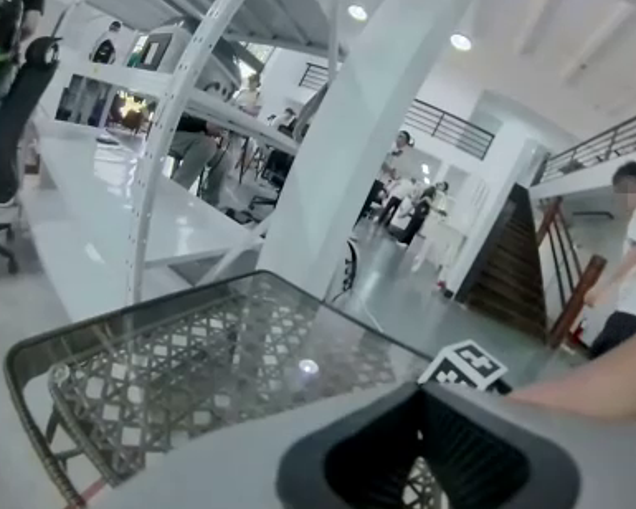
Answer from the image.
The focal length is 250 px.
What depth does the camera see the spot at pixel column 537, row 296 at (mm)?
around 2490 millimeters
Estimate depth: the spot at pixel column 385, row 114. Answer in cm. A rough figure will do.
around 74 centimeters
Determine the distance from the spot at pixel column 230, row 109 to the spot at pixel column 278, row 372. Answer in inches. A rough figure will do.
around 24 inches
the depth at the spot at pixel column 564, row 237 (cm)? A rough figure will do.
around 275 centimeters
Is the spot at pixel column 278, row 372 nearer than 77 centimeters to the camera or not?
yep
